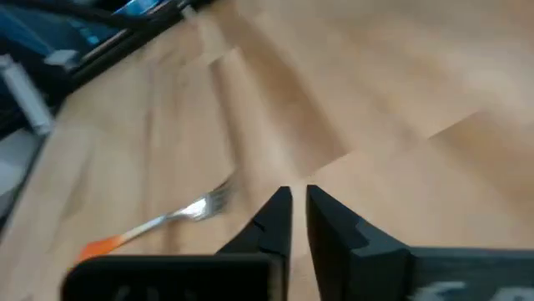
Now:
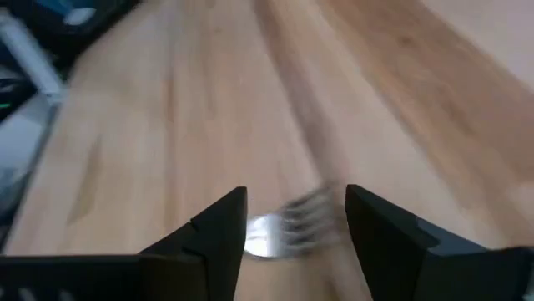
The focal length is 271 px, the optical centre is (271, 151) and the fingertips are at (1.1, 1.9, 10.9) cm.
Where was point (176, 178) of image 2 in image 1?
[149, 185]
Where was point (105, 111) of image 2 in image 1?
[93, 140]
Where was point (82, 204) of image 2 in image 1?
[73, 206]
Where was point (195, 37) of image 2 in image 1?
[168, 88]
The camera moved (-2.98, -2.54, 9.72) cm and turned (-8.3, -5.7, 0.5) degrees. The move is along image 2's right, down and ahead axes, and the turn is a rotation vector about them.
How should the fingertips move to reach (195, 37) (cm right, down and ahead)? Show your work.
Same point in image 1: (168, 88)
Lens distortion: small
Without the rotation = (168, 88) rotated by (8.3, 5.7, -0.5) degrees = (193, 49)
Shift in y = 49 - 37 = 12 px
Pixels from centre = 49 - 151 = -102 px
Depth = (focal length * move down - pixels from centre * move ahead) / shift = (271 * (-2.54) - (-102) * 9.72) / 12 = (-688.34 - (-991.44)) / 12 = 303.1 / 12 = 25.3 cm
Right of the camera = (x - centre x) * depth / focal length = (195 - 271) * 25.3 / 271 = -7.1 cm
Down from the camera = (y - centre y) * depth / focal length = (37 - 151) * 25.3 / 271 = -10.6 cm
From the fingertips = (right, down, depth) - fingertips = (-7.1, -10.6, 25.3) - (1.1, 1.9, 10.9) = (-8.2, -12.5, 14.4) cm
Is that point where the fingertips would close? no
